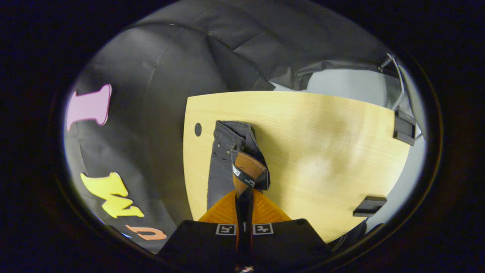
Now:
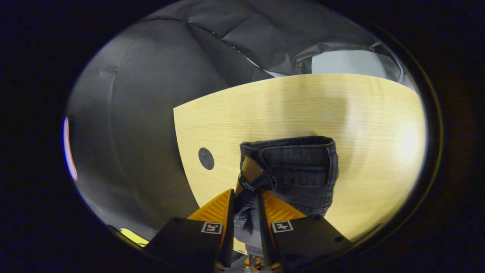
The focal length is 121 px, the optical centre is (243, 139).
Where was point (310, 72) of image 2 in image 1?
[306, 86]
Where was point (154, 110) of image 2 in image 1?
[176, 96]
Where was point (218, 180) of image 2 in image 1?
[201, 143]
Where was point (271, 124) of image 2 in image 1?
[224, 113]
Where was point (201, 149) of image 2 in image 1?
[196, 123]
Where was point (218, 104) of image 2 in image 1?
[208, 101]
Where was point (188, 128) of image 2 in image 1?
[192, 111]
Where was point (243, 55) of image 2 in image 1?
[249, 66]
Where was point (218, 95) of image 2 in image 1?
[209, 97]
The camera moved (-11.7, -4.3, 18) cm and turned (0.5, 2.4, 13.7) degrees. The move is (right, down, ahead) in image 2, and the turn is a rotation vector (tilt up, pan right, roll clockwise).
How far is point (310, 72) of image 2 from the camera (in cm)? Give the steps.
Same point in image 1: (306, 86)
Lens distortion: too large to triangulate
Depth by eye ≈ 62.7 cm
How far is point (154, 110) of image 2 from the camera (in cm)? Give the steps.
Same point in image 1: (176, 96)
Lens distortion: too large to triangulate
Depth by eye ≈ 25.0 cm
